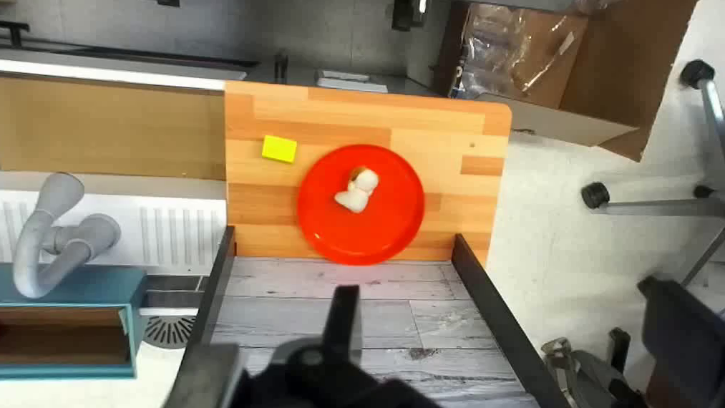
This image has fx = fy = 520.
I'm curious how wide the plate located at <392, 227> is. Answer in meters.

0.181 meters

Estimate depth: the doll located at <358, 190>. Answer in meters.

0.724 meters

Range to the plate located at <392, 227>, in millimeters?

782 millimeters

